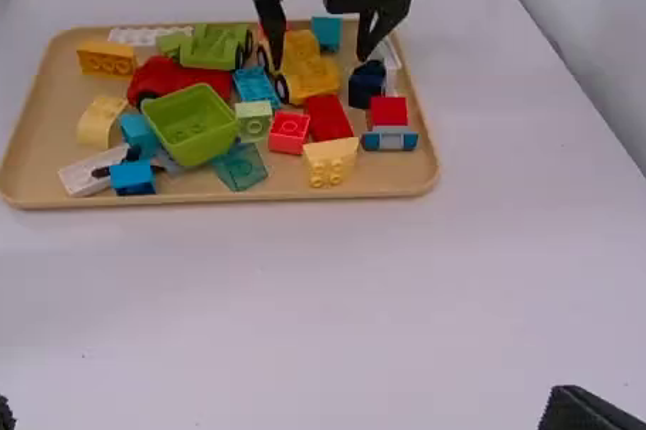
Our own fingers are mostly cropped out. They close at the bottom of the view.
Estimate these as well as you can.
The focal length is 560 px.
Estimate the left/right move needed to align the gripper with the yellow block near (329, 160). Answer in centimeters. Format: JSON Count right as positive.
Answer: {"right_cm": 4.1}
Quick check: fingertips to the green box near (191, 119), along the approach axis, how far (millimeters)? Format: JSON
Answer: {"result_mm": 412}
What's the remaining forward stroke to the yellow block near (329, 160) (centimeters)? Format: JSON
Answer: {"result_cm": 36.1}
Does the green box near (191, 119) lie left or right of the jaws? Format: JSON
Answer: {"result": "left"}
